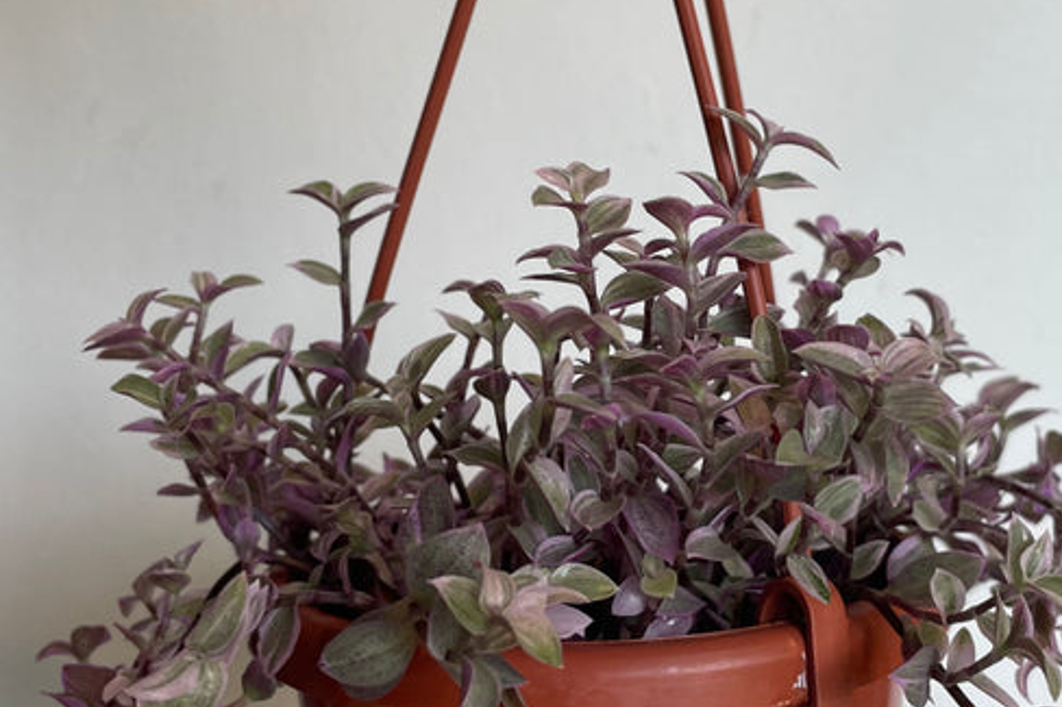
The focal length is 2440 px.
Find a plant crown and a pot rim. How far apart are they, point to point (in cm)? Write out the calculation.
Plant crown: pixel (625, 499), depth: about 62.1 cm
Pot rim: pixel (625, 677), depth: about 59.5 cm
Offset in the image plane: about 4.2 cm
Depth offset = 62.1 - 59.5 = 2.6 cm
Distance = sqrt(offset in the image plane^2 + depth offset^2) = sqrt(4.2^2 + 2.6^2) = 4.9 cm
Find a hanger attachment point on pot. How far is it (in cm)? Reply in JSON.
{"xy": [817, 642], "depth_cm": 60.6}
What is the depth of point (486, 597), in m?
0.558
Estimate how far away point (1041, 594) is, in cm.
63.3
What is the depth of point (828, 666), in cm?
61.0
